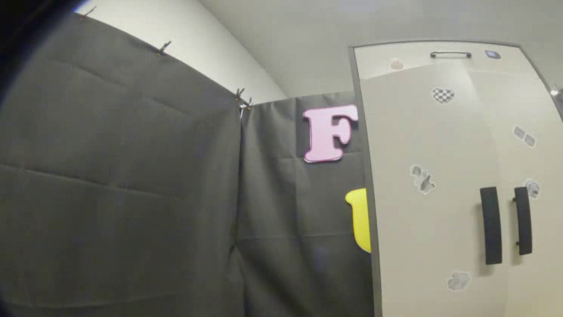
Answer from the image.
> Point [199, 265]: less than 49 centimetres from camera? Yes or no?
No
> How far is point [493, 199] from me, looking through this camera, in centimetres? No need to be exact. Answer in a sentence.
Seen from the camera, point [493, 199] lies at a depth of 30 centimetres.
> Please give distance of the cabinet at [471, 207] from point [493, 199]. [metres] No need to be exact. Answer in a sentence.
distance from the cabinet at [471, 207] to point [493, 199] is roughly 0.05 metres
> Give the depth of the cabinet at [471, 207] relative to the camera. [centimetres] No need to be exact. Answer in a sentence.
The cabinet at [471, 207] has a depth from the camera of 34 centimetres.
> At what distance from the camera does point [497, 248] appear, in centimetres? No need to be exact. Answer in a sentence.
Along the camera's viewing axis, point [497, 248] is 26 centimetres out.
